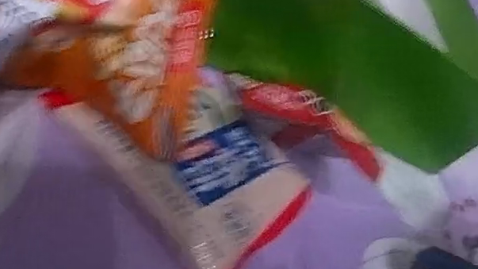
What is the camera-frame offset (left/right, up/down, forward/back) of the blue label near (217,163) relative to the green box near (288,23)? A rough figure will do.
left 0.03 m, down 0.06 m, back 0.02 m
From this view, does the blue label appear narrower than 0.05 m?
yes
